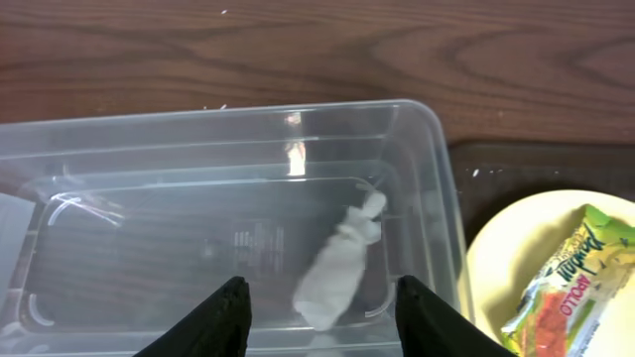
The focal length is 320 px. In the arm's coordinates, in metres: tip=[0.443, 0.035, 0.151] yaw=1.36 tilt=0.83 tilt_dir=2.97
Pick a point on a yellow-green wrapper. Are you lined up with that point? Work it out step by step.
Yellow-green wrapper: at (574, 283)
Spot straight below the gripper: (326, 300)
Offset right in the picture ≈ 0.177 m
Offset up in the picture ≈ 0.011 m
Picture right, in the arm's axes = (cos(yaw), sin(yaw)) = (cos(1.36), sin(1.36)) = (0.209, 0.978)
Picture up, in the arm's axes = (-sin(yaw), cos(yaw)) = (-0.978, 0.209)
Move = offset right * picture right + offset up * picture up = 0.177 * (0.209, 0.978) + 0.011 * (-0.978, 0.209) = (0.026, 0.175) m
Target = tip + move = (0.443, 0.035) + (0.026, 0.175) = (0.469, 0.210) m
Distance to move = sqrt(0.026^2 + 0.175^2) = 0.177 m
Lined up (within 0.02 m)? 0.177 >= 0.02, so no
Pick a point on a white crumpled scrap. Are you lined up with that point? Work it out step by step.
White crumpled scrap: at (340, 270)
Spot straight below the gripper: (326, 300)
Offset right in the picture ≈ 0.011 m
Offset up in the picture ≈ 0.021 m
Picture right, in the arm's axes = (cos(yaw), sin(yaw)) = (cos(1.36), sin(1.36)) = (0.209, 0.978)
Picture up, in the arm's axes = (-sin(yaw), cos(yaw)) = (-0.978, 0.209)
Move = offset right * picture right + offset up * picture up = 0.011 * (0.209, 0.978) + 0.021 * (-0.978, 0.209) = (-0.018, 0.015) m
Target = tip + move = (0.443, 0.035) + (-0.018, 0.015) = (0.425, 0.050) m
Distance to move = sqrt((-0.018)^2 + 0.015^2) = 0.023 m
Lined up (within 0.02 m)? 0.023 >= 0.02, so no
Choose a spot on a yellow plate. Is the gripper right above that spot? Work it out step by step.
Yellow plate: at (496, 268)
Spot straight below the gripper: (326, 300)
Offset right in the picture ≈ 0.125 m
Offset up in the picture ≈ 0.022 m
Picture right, in the arm's axes = (cos(yaw), sin(yaw)) = (cos(1.36), sin(1.36)) = (0.209, 0.978)
Picture up, in the arm's axes = (-sin(yaw), cos(yaw)) = (-0.978, 0.209)
Move = offset right * picture right + offset up * picture up = 0.125 * (0.209, 0.978) + 0.022 * (-0.978, 0.209) = (0.005, 0.127) m
Target = tip + move = (0.443, 0.035) + (0.005, 0.127) = (0.448, 0.162) m
Distance to move = sqrt(0.005^2 + 0.127^2) = 0.127 m
Lined up (within 0.02 m)? 0.127 >= 0.02, so no
